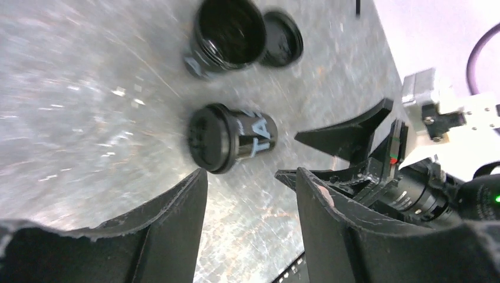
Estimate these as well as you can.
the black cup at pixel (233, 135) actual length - 11.3 centimetres.
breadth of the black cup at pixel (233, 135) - 7.4 centimetres.
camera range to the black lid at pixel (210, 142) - 30.8 centimetres.
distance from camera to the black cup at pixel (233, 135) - 29.4 centimetres.
